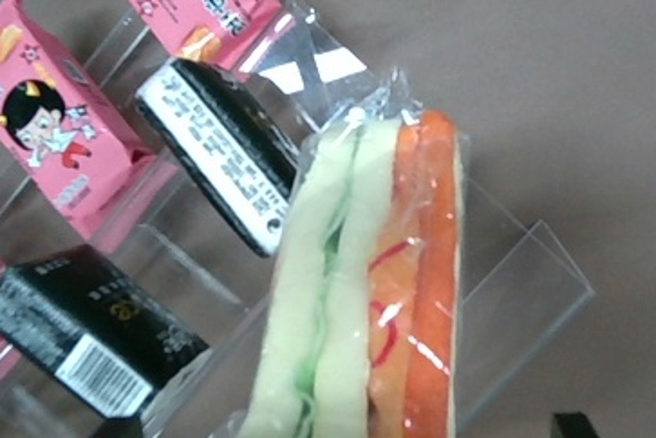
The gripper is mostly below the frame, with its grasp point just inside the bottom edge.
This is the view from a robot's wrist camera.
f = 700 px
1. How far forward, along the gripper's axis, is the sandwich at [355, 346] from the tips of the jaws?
0.7 in
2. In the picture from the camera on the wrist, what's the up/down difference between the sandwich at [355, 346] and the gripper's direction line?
0.4 in up
